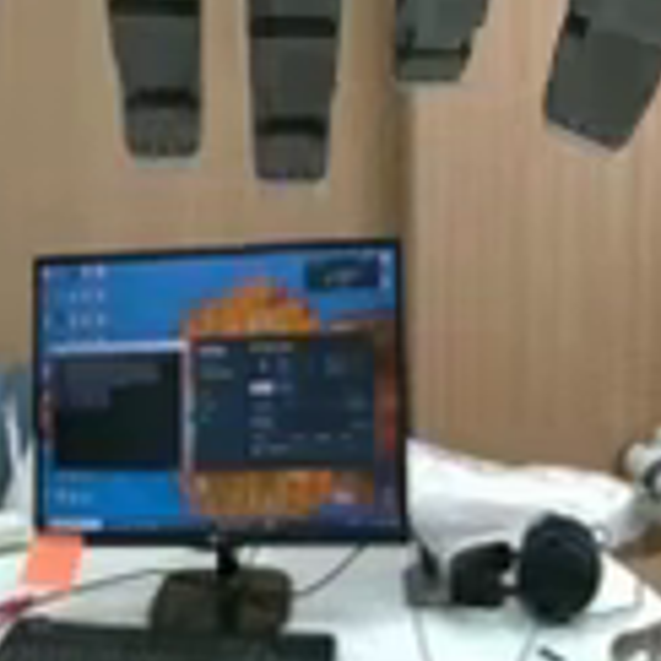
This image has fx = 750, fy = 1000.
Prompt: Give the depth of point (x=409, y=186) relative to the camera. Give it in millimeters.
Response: ~2657 mm

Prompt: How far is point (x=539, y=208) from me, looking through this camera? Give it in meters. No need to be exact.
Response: ~2.68 m

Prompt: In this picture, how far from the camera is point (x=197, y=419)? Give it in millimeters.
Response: ~1068 mm

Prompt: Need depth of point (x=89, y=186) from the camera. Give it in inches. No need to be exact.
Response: ~106 in

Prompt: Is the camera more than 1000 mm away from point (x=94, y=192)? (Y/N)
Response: Y

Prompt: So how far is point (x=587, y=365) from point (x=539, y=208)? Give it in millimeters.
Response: ~457 mm

